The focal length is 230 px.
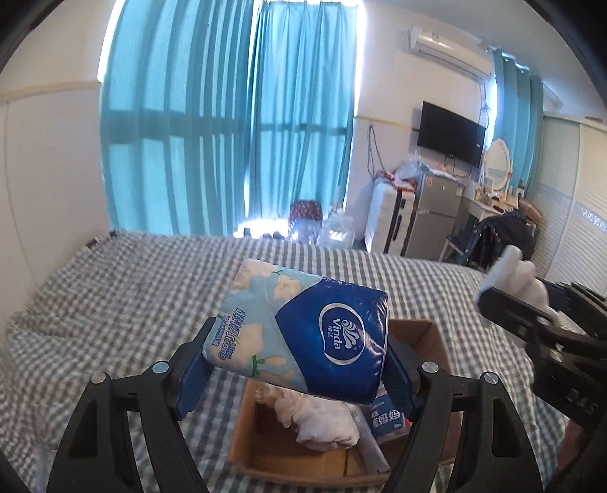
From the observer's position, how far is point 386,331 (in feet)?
0.292

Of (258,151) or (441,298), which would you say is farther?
(258,151)

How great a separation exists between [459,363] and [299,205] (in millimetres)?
1985

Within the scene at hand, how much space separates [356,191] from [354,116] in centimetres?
69.3

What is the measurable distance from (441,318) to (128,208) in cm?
102.6

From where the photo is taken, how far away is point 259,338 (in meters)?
0.086

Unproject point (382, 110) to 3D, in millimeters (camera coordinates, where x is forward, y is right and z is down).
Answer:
(1621, 764, -1286)

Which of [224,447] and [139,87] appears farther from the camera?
[139,87]

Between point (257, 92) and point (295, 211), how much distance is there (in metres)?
1.180

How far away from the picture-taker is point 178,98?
0.798 m

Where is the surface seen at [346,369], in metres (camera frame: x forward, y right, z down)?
(0.079, 0.020, 0.041)

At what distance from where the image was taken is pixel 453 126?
1.464 m

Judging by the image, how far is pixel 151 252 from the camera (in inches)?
20.01

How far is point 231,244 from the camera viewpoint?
0.554 m

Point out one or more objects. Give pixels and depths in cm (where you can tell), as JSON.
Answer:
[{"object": "white cloth", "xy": [322, 423], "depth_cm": 19.4}, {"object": "cardboard box", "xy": [288, 460]}, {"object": "blue packet", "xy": [387, 417], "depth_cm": 20.4}, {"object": "grey checked sheet", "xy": [114, 288], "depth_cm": 38.8}]

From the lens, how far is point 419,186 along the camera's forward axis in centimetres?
156.4

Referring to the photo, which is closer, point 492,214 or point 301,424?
point 301,424

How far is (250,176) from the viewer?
2.067 meters
